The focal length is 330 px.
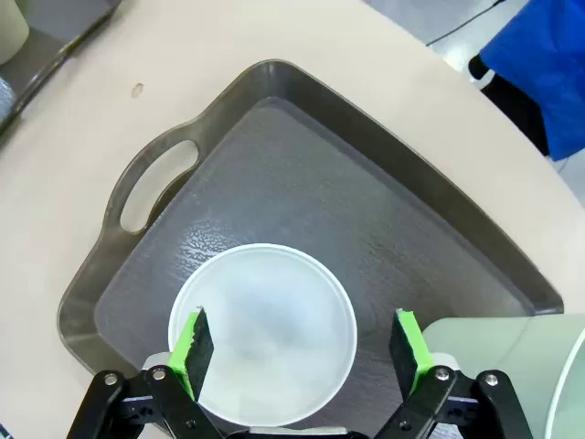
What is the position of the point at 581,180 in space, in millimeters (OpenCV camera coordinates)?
(1446, -237, 1222)

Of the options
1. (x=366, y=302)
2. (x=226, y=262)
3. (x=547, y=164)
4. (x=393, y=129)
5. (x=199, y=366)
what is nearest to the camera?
(x=199, y=366)

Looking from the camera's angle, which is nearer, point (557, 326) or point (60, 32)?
point (557, 326)

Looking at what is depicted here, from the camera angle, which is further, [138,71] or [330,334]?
[138,71]

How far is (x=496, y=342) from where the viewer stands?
0.515ft

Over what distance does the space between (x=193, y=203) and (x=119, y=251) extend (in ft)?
0.229

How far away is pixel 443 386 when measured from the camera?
0.273 feet

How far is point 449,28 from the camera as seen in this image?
133.7 centimetres

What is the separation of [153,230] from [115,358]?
0.107 meters

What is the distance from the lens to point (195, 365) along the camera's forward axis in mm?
107

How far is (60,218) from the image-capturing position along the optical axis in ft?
0.774

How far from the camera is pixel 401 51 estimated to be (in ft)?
1.013

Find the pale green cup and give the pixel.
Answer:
[512,367]

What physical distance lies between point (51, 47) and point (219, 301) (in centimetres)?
33.3

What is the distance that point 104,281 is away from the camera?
225 mm

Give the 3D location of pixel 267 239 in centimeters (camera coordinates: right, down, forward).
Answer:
(-2.2, 0.9, 25.2)

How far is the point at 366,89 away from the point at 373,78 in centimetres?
1.7

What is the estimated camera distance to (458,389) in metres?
0.086
